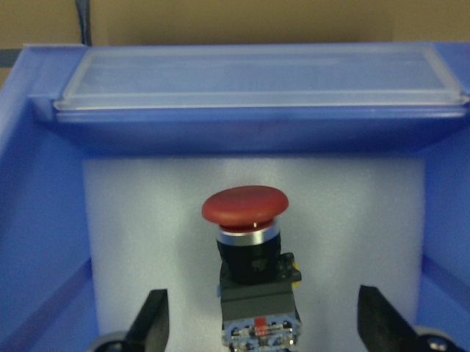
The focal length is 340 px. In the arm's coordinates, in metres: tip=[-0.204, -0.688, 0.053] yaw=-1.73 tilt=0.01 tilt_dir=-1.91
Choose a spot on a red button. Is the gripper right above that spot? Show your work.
Red button: at (247, 207)
Spot straight below the gripper: (261, 298)
Offset right in the picture: about -0.006 m
Offset up in the picture: about 0.046 m
Picture right, in the arm's axes = (cos(yaw), sin(yaw)) = (cos(-1.73), sin(-1.73)) = (-0.159, -0.987)
Picture up, in the arm's axes = (-sin(yaw), cos(yaw)) = (0.987, -0.159)
Move = offset right * picture right + offset up * picture up = -0.006 * (-0.159, -0.987) + 0.046 * (0.987, -0.159) = (0.046, -0.001) m
Target = tip + move = (-0.204, -0.688) + (0.046, -0.001) = (-0.158, -0.689) m
Length of the move = sqrt(0.046^2 + (-0.001)^2) = 0.046 m
Lined up (within 0.02 m)? 0.046 >= 0.02, so no
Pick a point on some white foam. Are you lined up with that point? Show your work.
White foam: at (351, 223)
Spot straight below the gripper: (261, 298)
Offset right in the picture: about 0.049 m
Offset up in the picture: about 0.029 m
Picture right, in the arm's axes = (cos(yaw), sin(yaw)) = (cos(-1.73), sin(-1.73)) = (-0.159, -0.987)
Picture up, in the arm's axes = (-sin(yaw), cos(yaw)) = (0.987, -0.159)
Move = offset right * picture right + offset up * picture up = 0.049 * (-0.159, -0.987) + 0.029 * (0.987, -0.159) = (0.021, -0.053) m
Target = tip + move = (-0.204, -0.688) + (0.021, -0.053) = (-0.183, -0.741) m
Length of the move = sqrt(0.021^2 + (-0.053)^2) = 0.057 m
Lined up (within 0.02 m)? 0.057 >= 0.02, so no
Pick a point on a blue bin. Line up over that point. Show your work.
Blue bin: at (59, 121)
Spot straight below the gripper: (261, 298)
Offset right in the picture: about -0.079 m
Offset up in the picture: about 0.083 m
Picture right, in the arm's axes = (cos(yaw), sin(yaw)) = (cos(-1.73), sin(-1.73)) = (-0.159, -0.987)
Picture up, in the arm's axes = (-sin(yaw), cos(yaw)) = (0.987, -0.159)
Move = offset right * picture right + offset up * picture up = -0.079 * (-0.159, -0.987) + 0.083 * (0.987, -0.159) = (0.094, 0.065) m
Target = tip + move = (-0.204, -0.688) + (0.094, 0.065) = (-0.110, -0.623) m
Length of the move = sqrt(0.094^2 + 0.065^2) = 0.114 m
Lined up before moving (within 0.02 m)? 0.114 >= 0.02, so no
